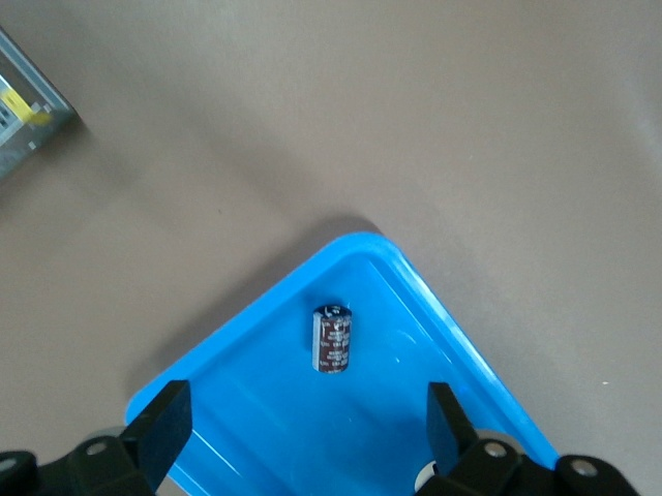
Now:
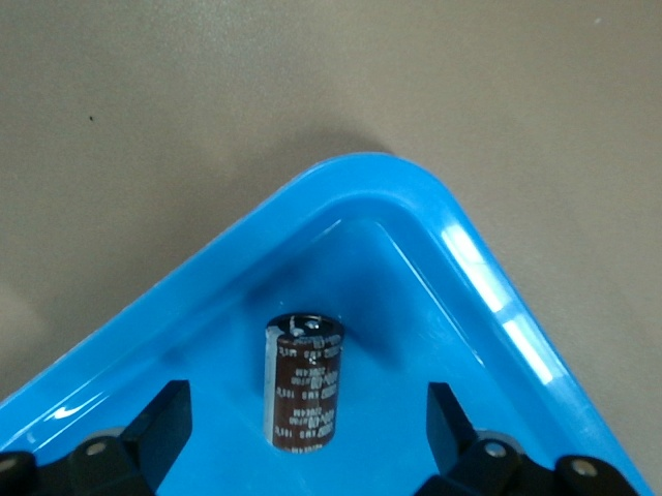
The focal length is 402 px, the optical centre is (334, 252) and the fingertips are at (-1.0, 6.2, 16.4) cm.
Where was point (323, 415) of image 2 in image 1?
[343, 354]
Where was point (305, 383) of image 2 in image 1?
[334, 339]
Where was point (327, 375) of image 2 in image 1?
[344, 335]
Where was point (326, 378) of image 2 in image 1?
[344, 336]
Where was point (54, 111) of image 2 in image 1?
[200, 207]
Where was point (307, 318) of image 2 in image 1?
[333, 308]
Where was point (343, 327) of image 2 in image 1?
[351, 311]
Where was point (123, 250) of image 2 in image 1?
[238, 277]
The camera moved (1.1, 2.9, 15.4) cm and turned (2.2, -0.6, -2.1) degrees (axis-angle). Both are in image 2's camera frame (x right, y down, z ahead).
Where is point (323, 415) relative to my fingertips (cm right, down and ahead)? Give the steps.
Same point in image 1: (343, 354)
Lens distortion: small
Without the rotation = (343, 354) rotated by (-2.2, 0.6, 2.1) degrees = (343, 371)
Parallax in y = 371 - 415 = -44 px
Pixels from centre = 371 - 252 = 119 px
Depth = (focal length * move down - pixels from centre * move ahead) / parallax = (402 * 2.9 - 119 * 15.4) / (-44) = (1165.8 - 1832.6) / (-44) = -666.8 / (-44) = 15.2 cm
Right of the camera = (x - centre x) * depth / focal length = (323 - 334) * 15.2 / 402 = -0.4 cm
Down from the camera = (y - centre y) * depth / focal length = (415 - 252) * 15.2 / 402 = 6.2 cm
Offset = (right, down, depth) - fingertips = (-0.4, 6.2, 15.2) - (-1.0, 6.2, 16.4) = (0.6, 0.0, -1.2) cm
If I closed now, would that point be between the fingertips? yes
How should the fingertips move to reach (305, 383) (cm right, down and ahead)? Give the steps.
Same point in image 1: (334, 339)
Lens distortion: small
Without the rotation = (334, 339) rotated by (-2.2, 0.6, 2.1) degrees = (335, 355)
Parallax in x = 335 - 305 = 30 px
Pixels from centre = 335 - 334 = 1 px
Depth = (focal length * move right - pixels from centre * move ahead) / parallax = (402 * 1.1 - 1 * 15.4) / 30 = (442.2 - 15.4) / 30 = 426.8 / 30 = 14.2 cm
Right of the camera = (x - centre x) * depth / focal length = (305 - 334) * 14.2 / 402 = -1.0 cm
Down from the camera = (y - centre y) * depth / focal length = (383 - 252) * 14.2 / 402 = 4.6 cm
Offset = (right, down, depth) - fingertips = (-1.0, 4.6, 14.2) - (-1.0, 6.2, 16.4) = (0.0, -1.6, -2.2) cm
If I closed now, would that point be between the fingertips? maybe
